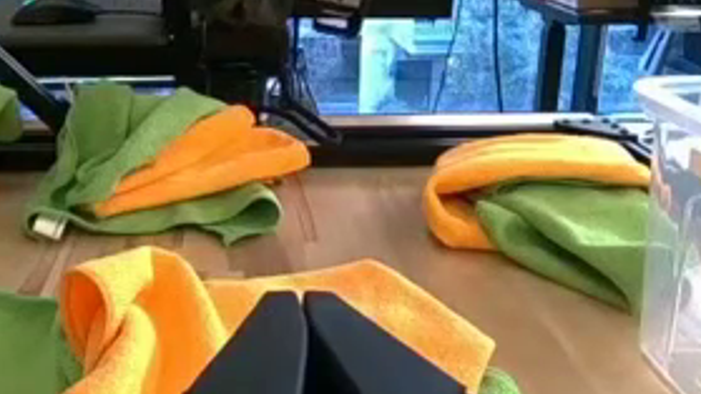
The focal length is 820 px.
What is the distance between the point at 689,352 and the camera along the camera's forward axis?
0.433 meters

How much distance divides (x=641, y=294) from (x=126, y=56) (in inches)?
30.48

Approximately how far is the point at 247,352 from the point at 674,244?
0.392 m

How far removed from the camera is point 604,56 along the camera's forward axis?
2908mm

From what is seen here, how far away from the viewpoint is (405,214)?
66.5 centimetres

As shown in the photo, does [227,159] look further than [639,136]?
No

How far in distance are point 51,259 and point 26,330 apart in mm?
149

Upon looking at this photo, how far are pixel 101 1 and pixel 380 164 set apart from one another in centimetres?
68.4

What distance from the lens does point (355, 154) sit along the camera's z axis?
77.8cm

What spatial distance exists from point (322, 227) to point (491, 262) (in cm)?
12.8

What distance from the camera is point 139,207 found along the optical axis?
1.955 ft

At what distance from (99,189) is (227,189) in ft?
0.322

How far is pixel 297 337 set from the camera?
0.294ft

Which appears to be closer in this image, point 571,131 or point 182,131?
point 182,131

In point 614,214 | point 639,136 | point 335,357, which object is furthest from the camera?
point 639,136

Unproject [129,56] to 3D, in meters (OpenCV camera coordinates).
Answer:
(-0.299, -0.189, 1.071)

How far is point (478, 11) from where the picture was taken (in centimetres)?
320.6

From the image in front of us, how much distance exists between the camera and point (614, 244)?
0.537 meters

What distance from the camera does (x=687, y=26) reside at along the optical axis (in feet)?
7.785

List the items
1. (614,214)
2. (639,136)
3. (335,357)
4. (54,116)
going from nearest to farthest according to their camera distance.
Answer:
(335,357) < (614,214) < (54,116) < (639,136)

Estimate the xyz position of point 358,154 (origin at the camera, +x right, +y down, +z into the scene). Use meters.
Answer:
(0.004, -0.040, 0.779)

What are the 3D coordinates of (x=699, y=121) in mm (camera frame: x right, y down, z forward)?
(150, -33, 381)

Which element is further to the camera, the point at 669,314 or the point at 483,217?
the point at 483,217
